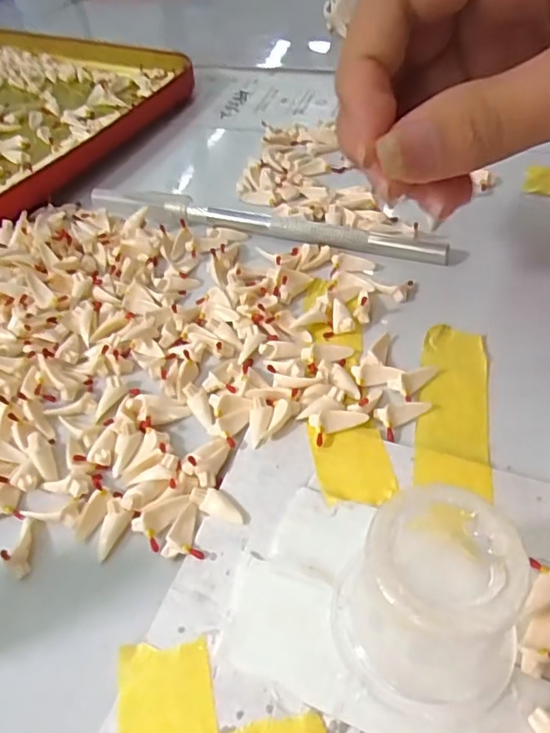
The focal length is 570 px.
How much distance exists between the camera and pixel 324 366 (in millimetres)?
177

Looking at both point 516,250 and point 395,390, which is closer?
point 395,390

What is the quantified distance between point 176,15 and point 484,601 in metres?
0.59

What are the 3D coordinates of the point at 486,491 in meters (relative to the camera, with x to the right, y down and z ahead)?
(0.054, 0.032, 0.147)

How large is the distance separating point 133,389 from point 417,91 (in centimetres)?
12.6

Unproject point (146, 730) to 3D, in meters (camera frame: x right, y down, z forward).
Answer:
(-0.026, 0.074, 0.116)

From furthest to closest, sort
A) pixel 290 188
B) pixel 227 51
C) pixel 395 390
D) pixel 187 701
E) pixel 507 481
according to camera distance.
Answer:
pixel 227 51
pixel 290 188
pixel 395 390
pixel 507 481
pixel 187 701

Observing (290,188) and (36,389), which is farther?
(290,188)

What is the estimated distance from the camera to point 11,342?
0.20 meters

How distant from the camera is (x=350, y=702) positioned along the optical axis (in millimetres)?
115

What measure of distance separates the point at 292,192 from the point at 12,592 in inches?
7.25

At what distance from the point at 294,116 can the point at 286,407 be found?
0.656 ft

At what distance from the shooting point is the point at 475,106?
0.14 metres

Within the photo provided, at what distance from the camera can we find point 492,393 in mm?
171

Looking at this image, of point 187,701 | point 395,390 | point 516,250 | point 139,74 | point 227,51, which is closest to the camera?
point 187,701

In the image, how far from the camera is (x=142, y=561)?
144mm

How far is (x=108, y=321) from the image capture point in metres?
0.20

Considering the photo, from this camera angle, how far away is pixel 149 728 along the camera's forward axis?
0.382 ft

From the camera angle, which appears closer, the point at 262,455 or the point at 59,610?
the point at 59,610

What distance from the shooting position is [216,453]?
16.0 cm

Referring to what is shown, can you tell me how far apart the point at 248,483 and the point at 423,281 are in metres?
0.10

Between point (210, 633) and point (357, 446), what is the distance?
0.203 ft

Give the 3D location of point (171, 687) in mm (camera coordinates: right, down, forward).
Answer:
(-22, 68, 121)
